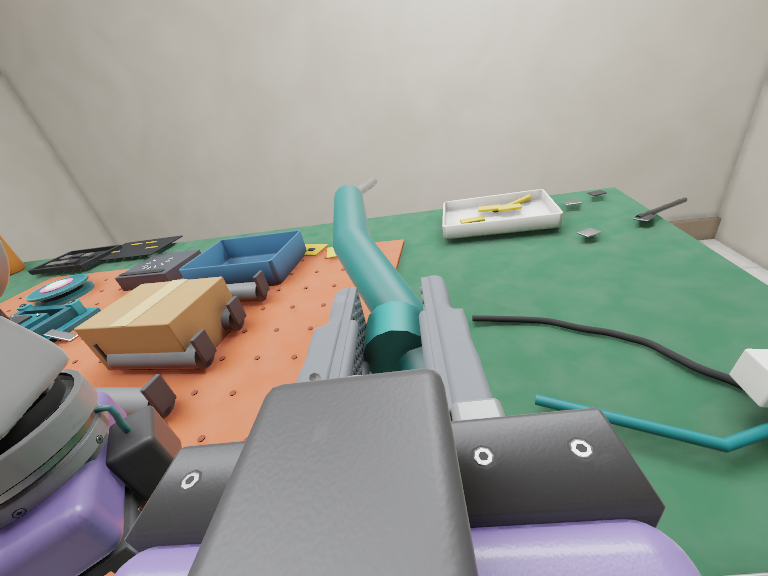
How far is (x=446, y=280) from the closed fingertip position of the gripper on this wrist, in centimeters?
39.5

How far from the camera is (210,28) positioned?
1670 mm

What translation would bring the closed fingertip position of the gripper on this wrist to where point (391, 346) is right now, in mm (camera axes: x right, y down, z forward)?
(-1, 16, -20)

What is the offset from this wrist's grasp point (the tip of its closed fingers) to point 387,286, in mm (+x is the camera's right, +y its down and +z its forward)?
(-3, -10, 11)

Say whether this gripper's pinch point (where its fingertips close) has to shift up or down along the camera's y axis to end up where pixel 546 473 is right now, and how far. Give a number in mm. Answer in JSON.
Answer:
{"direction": "down", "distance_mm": 24}

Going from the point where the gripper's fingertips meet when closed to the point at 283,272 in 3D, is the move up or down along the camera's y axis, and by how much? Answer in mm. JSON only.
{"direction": "up", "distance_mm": 39}

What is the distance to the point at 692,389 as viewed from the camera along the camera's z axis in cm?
29.7

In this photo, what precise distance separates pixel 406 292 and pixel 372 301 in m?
0.019

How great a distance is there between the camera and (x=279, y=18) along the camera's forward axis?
1599 millimetres

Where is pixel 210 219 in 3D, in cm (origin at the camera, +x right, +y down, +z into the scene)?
(-122.0, -48.2, 228.0)

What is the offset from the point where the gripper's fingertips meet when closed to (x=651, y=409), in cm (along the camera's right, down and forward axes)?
(23.3, 9.9, 13.0)

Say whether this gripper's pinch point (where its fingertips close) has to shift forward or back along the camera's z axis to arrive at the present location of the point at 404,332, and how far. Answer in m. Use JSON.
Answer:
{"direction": "back", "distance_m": 0.024}

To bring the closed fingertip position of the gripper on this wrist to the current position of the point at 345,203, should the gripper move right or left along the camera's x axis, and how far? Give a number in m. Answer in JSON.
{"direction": "left", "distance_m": 0.033}

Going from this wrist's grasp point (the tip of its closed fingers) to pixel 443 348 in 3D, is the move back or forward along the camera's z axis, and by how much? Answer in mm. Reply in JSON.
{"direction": "back", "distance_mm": 54}

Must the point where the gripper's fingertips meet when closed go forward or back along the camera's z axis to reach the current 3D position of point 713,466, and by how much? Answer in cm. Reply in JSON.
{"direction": "forward", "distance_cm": 8.4}

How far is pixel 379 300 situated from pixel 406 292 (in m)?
0.014

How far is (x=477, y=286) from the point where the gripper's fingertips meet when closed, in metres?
0.377

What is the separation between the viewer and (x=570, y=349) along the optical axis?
36.4 centimetres

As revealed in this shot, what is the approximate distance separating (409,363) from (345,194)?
167mm

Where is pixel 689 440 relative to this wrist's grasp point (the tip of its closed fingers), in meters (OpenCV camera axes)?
(0.226, 0.106, 0.086)
